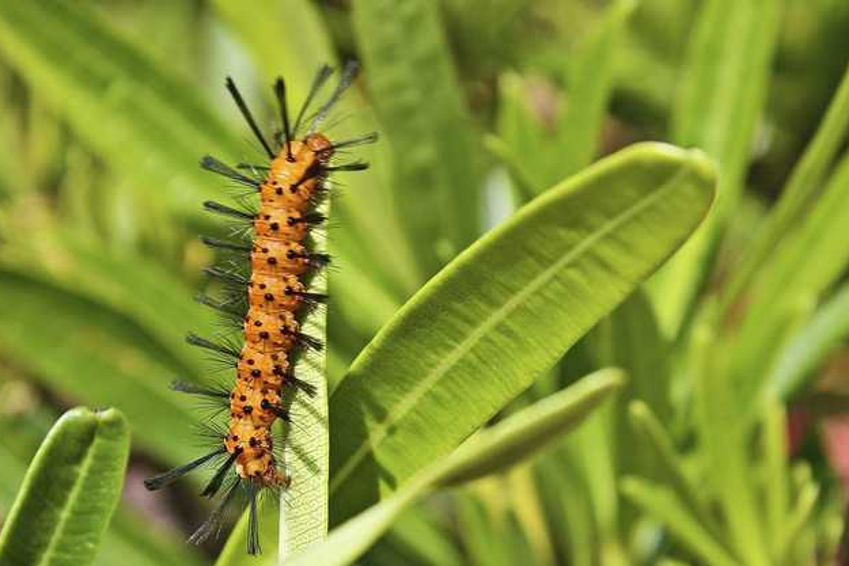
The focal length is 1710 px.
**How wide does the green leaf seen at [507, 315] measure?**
1.4 centimetres or so.

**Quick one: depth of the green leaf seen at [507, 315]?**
Estimated at 17.0 centimetres.

